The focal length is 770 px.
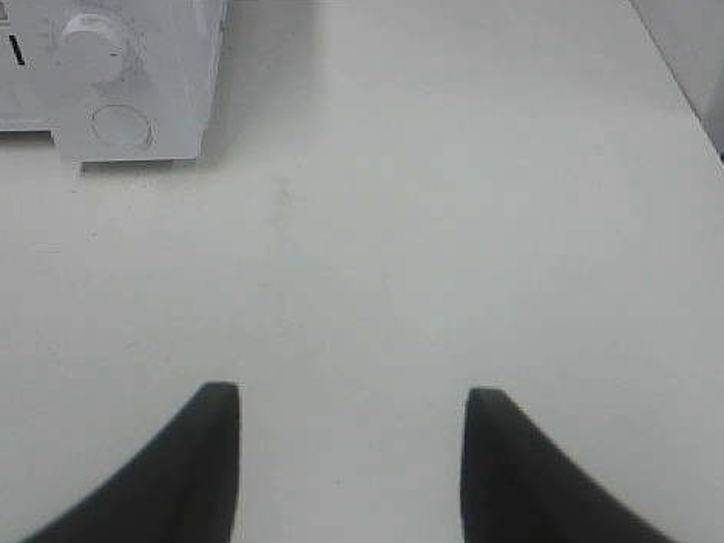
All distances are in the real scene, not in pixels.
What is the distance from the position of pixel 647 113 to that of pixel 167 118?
0.343m

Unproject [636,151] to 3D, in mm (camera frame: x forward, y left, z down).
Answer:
(539, -191, -84)

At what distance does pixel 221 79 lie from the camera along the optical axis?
0.596 m

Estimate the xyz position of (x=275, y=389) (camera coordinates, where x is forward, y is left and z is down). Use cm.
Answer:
(41.6, 4.6, 6.3)

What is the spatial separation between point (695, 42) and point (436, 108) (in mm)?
194

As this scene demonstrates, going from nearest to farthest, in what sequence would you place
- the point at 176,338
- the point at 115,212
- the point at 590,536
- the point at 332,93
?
the point at 590,536
the point at 176,338
the point at 115,212
the point at 332,93

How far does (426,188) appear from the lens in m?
0.515

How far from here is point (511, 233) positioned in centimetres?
48.8

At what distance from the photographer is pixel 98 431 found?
0.402 meters

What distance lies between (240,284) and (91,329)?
8.7 cm

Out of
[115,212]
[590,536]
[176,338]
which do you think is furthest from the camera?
[115,212]

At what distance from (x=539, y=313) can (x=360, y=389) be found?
11.4cm

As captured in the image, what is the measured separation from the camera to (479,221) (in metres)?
0.495

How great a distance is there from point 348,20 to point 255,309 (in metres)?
0.312

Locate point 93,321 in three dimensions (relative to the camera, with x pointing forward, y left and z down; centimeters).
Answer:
(44.7, 15.5, 2.9)

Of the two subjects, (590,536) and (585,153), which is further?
(585,153)

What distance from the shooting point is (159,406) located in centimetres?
41.0

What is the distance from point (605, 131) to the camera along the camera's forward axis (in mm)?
552

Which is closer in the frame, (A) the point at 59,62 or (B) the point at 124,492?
(B) the point at 124,492

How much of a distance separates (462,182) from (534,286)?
96mm

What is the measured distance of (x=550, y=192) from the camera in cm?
51.3

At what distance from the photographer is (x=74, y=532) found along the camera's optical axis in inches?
3.03

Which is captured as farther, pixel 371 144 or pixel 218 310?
pixel 371 144
